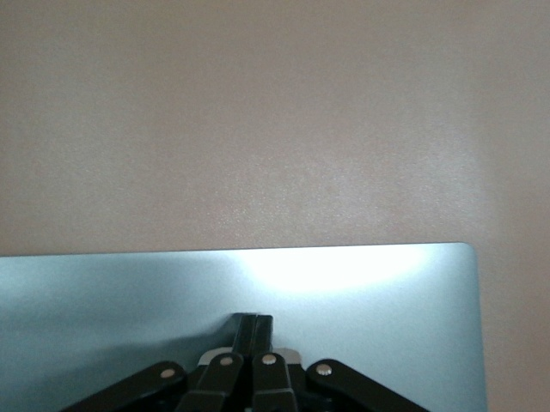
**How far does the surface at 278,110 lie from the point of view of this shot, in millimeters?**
194 millimeters

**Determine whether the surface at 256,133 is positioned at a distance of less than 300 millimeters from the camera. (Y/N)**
Y

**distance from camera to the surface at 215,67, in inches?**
7.4 inches

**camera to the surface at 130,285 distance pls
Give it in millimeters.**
162 millimeters

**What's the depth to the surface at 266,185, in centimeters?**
18.8 centimeters

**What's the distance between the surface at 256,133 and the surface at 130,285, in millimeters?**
104 millimeters

